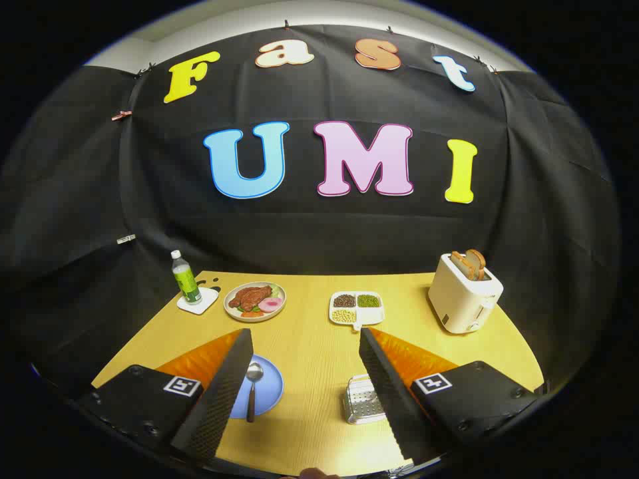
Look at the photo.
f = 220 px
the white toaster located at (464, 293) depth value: 16.2 in
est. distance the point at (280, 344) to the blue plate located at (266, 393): 6.5 in
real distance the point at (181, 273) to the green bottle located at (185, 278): 1.0 in
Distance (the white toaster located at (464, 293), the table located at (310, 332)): 15.8 in
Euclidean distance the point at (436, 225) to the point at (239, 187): 31.3 in
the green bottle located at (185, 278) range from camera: 23.4 in
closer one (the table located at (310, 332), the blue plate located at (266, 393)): The blue plate
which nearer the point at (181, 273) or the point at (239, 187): The point at (181, 273)
